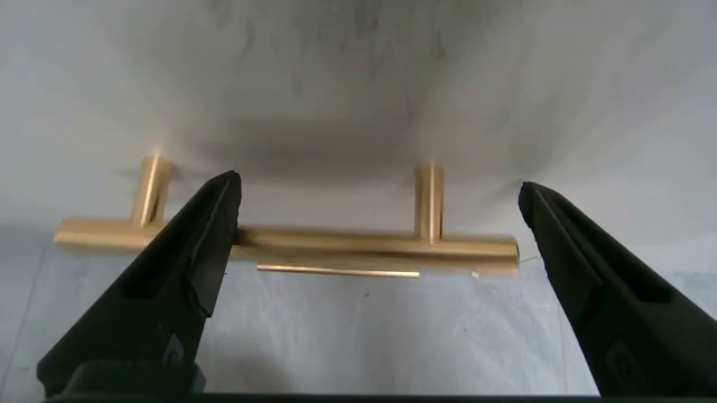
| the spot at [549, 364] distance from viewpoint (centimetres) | 45.9 |
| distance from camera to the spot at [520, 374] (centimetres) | 45.7 |
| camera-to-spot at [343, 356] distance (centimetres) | 46.2 |
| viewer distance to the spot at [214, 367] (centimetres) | 46.1 |
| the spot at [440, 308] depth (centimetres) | 47.6 |
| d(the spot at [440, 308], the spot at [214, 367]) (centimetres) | 29.7 |
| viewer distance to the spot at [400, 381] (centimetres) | 45.3 |
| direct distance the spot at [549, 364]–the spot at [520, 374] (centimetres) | 4.0 |
